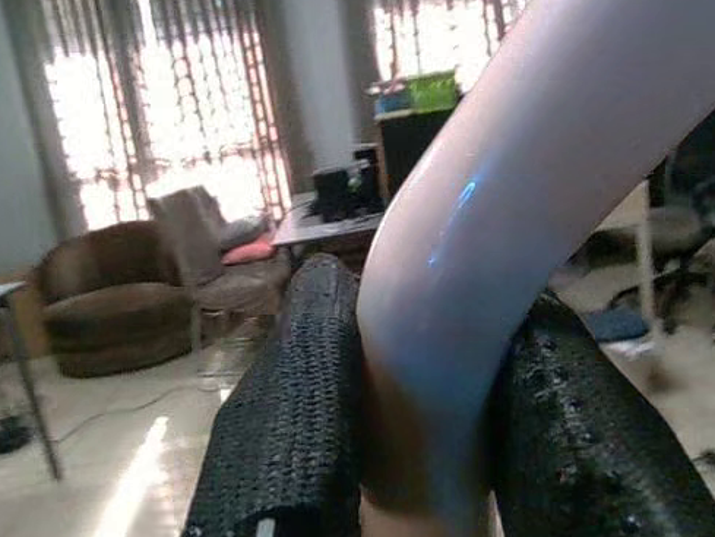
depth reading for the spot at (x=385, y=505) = 83 millimetres
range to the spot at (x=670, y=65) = 67 millimetres
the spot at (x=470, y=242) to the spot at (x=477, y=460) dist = 29 millimetres
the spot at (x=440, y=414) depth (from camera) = 76 millimetres
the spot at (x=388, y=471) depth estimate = 82 millimetres
